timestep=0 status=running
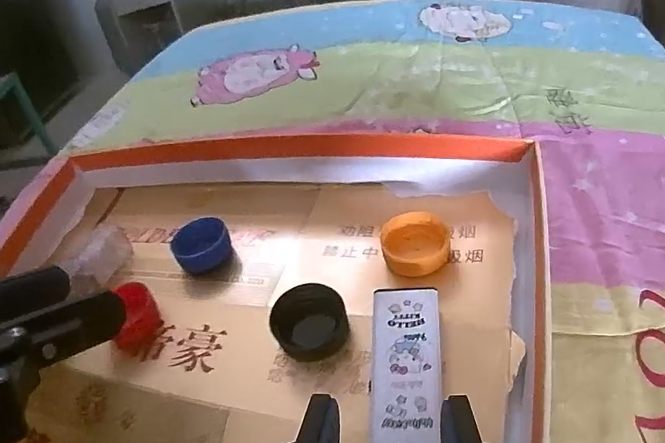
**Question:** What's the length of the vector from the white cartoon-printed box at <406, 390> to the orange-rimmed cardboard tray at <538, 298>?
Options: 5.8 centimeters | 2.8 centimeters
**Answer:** 5.8 centimeters

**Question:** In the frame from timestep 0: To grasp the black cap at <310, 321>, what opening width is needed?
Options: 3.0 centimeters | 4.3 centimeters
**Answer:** 3.0 centimeters

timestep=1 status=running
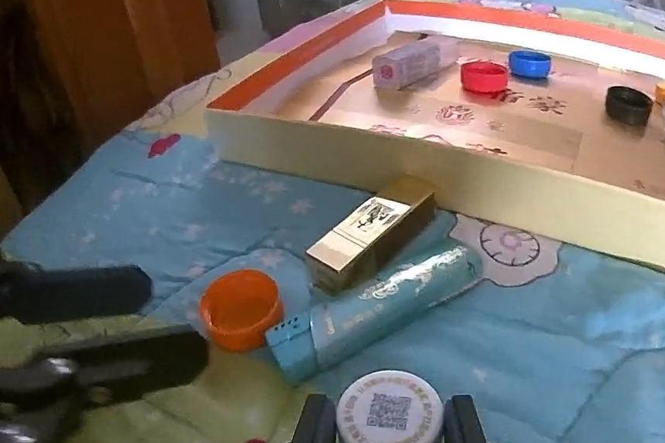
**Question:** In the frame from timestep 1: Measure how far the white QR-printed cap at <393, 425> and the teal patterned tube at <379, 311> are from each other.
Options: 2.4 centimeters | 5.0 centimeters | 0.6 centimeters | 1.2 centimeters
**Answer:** 5.0 centimeters

